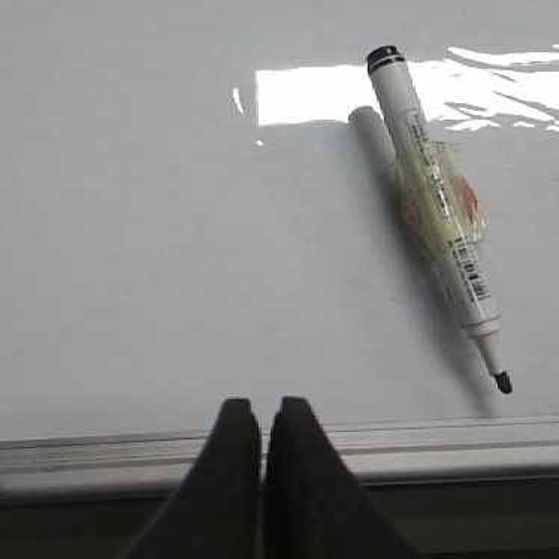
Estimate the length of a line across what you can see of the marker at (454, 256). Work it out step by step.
Physical span ≈ 13.6 cm
Edge pixels: (381, 47), (502, 392)
Apparent span = √((502 − 381)² + (392 − 47)²) = 366 px
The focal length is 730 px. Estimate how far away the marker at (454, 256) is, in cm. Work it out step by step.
Depth = focal length × physical span ÷ apparent span = 730 × 13.6 ÷ 366 = 27.1 cm
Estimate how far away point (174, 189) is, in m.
0.297
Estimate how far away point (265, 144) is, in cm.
30.5
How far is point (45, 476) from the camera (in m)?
0.256
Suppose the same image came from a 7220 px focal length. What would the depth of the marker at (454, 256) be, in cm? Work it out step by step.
Depth = focal length × physical span ÷ apparent span = 7220 × 13.6 ÷ 366 = 268.3 cm
